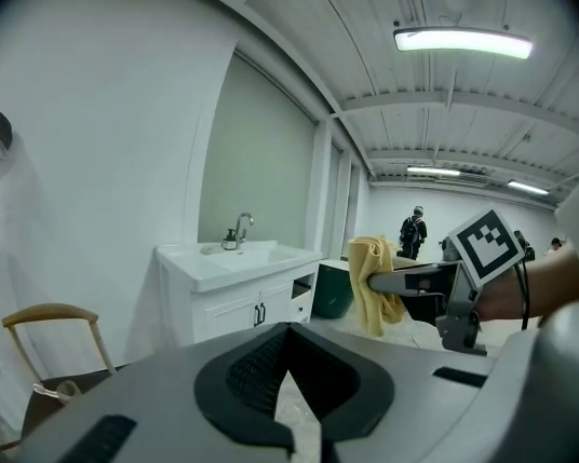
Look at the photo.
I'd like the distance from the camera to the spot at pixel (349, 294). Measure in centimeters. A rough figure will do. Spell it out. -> one hundred sixty-eight centimetres
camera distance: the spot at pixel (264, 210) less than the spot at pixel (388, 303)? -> nope
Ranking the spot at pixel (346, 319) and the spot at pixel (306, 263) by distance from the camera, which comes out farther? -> the spot at pixel (346, 319)
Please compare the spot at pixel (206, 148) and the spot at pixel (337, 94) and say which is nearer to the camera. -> the spot at pixel (206, 148)
